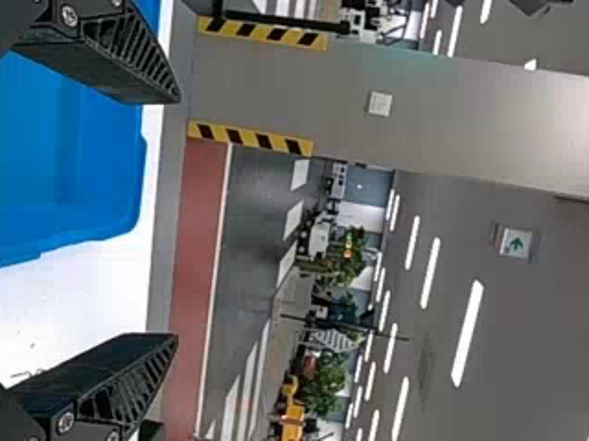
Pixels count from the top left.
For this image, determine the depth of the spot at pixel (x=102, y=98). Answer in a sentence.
The spot at pixel (x=102, y=98) lies at roughly 0.50 m from the camera.
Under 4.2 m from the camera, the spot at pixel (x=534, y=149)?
Yep.
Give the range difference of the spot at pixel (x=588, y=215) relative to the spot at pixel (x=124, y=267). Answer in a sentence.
The difference in camera distance, the spot at pixel (x=588, y=215) minus the spot at pixel (x=124, y=267), is 1.85 m.
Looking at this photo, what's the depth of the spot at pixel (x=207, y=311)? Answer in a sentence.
Along the camera's viewing axis, the spot at pixel (x=207, y=311) is 3.71 m out.
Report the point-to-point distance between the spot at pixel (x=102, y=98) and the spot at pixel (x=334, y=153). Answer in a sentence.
Measured point to point, the spot at pixel (x=102, y=98) and the spot at pixel (x=334, y=153) are 2.00 m apart.
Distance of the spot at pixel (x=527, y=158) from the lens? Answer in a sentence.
Seen from the camera, the spot at pixel (x=527, y=158) lies at a depth of 2.24 m.
